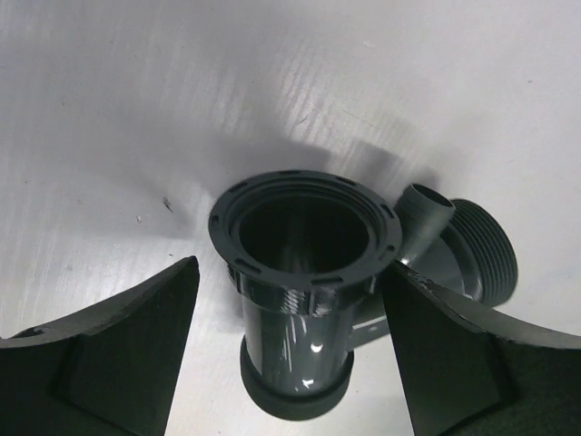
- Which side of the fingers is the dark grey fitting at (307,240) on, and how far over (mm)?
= right 9
